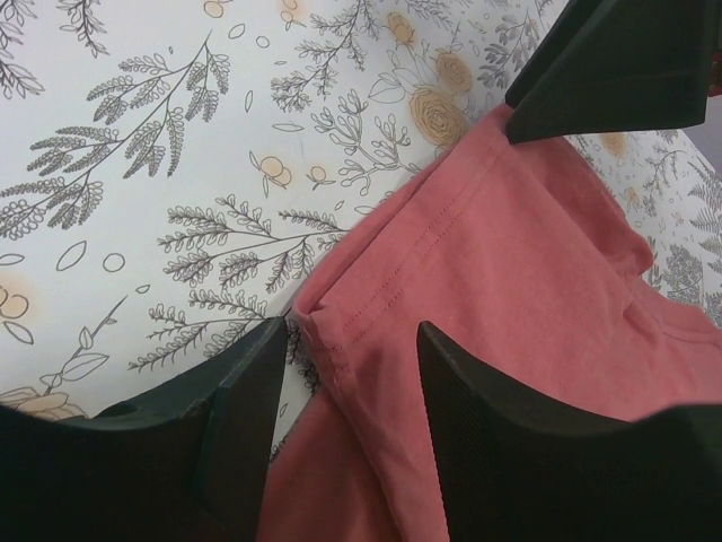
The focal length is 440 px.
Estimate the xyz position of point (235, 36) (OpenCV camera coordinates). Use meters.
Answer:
(-0.049, -0.100, 0.184)

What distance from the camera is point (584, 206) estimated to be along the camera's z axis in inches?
9.41

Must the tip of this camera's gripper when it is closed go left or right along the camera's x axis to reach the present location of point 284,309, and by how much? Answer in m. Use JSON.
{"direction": "left", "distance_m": 0.023}

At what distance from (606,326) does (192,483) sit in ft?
0.682

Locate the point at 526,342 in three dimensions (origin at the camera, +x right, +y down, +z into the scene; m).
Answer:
(0.076, 0.030, 0.193)

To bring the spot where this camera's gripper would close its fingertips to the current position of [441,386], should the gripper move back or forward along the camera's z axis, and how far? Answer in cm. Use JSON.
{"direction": "back", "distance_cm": 4.7}

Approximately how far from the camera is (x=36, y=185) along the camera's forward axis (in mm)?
132

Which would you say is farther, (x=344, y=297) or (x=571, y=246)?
(x=571, y=246)

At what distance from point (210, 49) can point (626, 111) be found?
0.182 metres

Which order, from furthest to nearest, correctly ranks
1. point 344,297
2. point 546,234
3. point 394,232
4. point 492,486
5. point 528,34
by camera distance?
point 528,34
point 546,234
point 394,232
point 344,297
point 492,486

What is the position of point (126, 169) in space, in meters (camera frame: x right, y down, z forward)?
(-0.075, -0.035, 0.146)

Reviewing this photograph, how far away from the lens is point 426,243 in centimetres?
18.8

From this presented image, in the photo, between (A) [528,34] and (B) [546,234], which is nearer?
(B) [546,234]

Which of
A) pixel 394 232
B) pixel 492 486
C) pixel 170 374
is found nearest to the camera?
pixel 492 486

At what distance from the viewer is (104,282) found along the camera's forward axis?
13.3cm

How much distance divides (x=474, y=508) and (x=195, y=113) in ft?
0.513

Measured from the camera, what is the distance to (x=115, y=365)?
0.421 feet

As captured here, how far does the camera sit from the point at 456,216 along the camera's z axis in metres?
0.198

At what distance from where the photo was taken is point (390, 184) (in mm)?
204

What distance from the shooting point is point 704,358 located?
299mm

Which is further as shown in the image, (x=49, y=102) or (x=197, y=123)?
(x=197, y=123)

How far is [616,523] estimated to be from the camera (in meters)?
0.041

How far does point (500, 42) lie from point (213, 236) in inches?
9.66

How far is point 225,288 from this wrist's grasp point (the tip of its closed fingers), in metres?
0.044

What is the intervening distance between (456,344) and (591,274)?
5.34 inches

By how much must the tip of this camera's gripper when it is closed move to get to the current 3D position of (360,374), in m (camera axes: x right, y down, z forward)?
(0.004, 0.017, 0.006)

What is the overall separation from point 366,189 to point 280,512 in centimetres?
13.0
